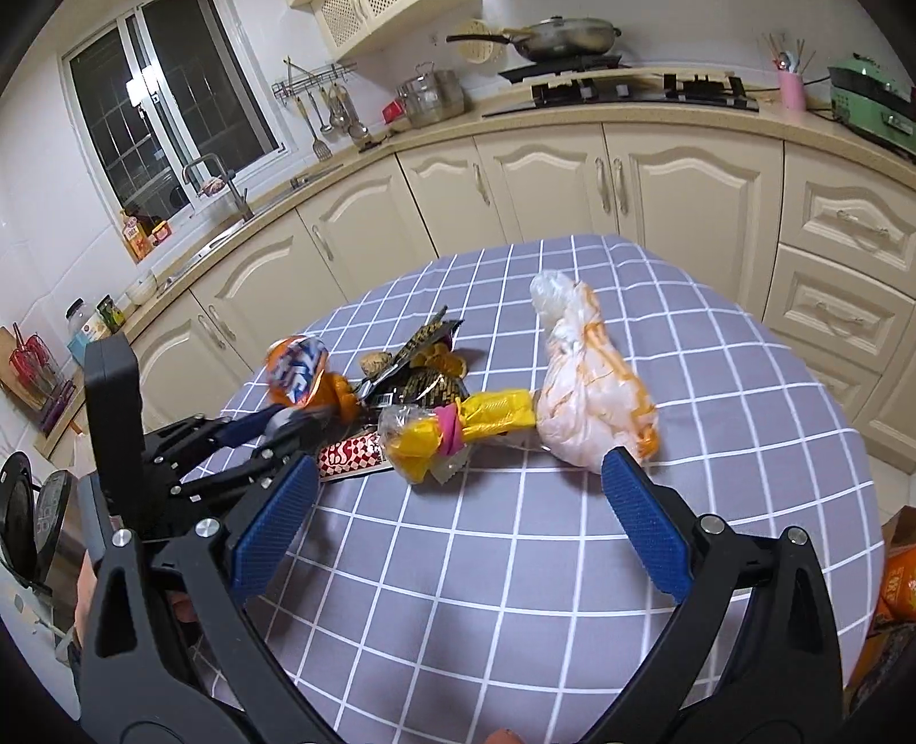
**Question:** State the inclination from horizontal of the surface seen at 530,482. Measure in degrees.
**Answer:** 0°

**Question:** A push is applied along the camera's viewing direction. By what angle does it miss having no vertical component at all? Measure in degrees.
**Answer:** 42°

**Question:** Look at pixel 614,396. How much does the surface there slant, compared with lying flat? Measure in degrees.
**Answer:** 28°

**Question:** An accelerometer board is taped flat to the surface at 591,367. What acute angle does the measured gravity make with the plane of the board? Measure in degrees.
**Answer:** 83°

